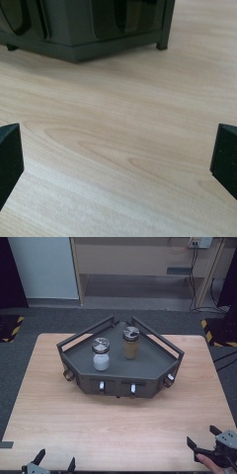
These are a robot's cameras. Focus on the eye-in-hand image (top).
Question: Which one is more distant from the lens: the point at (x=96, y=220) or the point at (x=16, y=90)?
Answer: point at (x=16, y=90)

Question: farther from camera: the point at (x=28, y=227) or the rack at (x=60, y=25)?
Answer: rack at (x=60, y=25)

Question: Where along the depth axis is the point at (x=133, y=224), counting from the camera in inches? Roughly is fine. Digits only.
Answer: 7

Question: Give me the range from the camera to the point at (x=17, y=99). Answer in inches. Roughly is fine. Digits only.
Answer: 10

